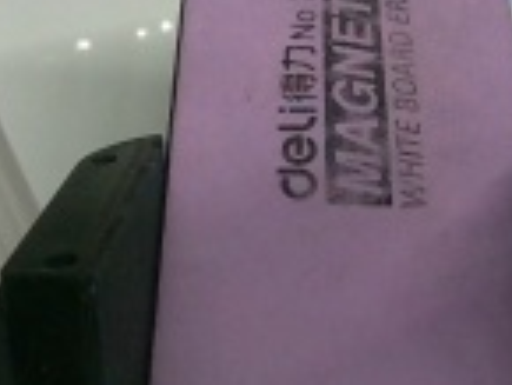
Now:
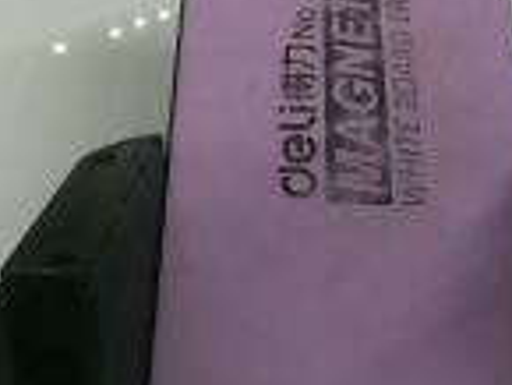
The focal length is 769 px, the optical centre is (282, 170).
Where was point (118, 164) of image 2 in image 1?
on the gripper
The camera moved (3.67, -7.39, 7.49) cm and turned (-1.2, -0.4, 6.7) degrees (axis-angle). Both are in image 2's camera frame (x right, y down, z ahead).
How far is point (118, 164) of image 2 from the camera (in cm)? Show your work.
In image 1: it moves with the camera, so can't triangulate
Depth ≈ 9.1 cm
